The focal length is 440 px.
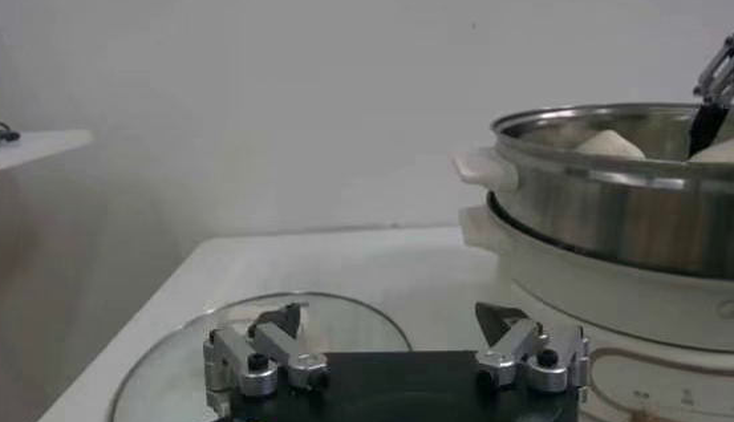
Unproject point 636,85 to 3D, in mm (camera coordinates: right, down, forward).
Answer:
(423, -197, 678)

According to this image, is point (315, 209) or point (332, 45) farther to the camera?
point (315, 209)

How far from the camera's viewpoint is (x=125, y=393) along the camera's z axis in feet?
1.353

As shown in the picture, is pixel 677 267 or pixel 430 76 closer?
pixel 677 267

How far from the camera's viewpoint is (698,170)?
0.821 ft

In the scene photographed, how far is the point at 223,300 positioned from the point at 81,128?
407mm

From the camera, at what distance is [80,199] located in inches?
29.63

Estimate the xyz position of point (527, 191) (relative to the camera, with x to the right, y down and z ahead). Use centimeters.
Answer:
(12.6, -1.5, 34.0)

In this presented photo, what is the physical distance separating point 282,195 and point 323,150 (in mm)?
107

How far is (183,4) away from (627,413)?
0.731 metres

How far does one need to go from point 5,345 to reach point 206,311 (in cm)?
61.8

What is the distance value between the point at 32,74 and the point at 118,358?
1.668ft

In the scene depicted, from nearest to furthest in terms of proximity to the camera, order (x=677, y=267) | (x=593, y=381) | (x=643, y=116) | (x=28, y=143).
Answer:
(x=677, y=267)
(x=593, y=381)
(x=643, y=116)
(x=28, y=143)

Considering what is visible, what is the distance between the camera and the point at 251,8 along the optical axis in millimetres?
647

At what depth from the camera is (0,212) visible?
761mm

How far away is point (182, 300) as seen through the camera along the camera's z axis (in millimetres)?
572

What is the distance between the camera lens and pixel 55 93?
0.693 metres

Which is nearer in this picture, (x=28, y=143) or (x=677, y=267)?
(x=677, y=267)

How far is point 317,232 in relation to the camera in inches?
30.00

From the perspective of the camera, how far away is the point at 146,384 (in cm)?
42.3

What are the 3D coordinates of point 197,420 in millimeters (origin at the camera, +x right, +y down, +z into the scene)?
(-148, 182, 379)

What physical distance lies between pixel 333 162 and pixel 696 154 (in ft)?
1.594

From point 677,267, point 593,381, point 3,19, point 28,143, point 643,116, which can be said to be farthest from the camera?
point 3,19
